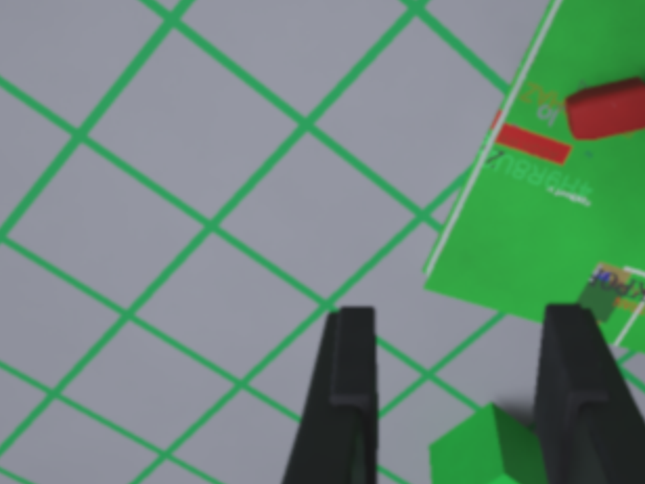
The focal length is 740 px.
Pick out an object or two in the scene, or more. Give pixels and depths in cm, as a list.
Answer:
- block (491,482): 30.0 cm
- plug (629,105): 22.1 cm

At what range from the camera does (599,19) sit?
0.219 metres

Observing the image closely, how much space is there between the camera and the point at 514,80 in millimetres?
244

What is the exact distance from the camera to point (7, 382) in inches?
13.26

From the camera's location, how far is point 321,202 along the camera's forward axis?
0.277 metres

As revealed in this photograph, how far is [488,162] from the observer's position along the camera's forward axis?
250 millimetres

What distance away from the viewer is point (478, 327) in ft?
1.003
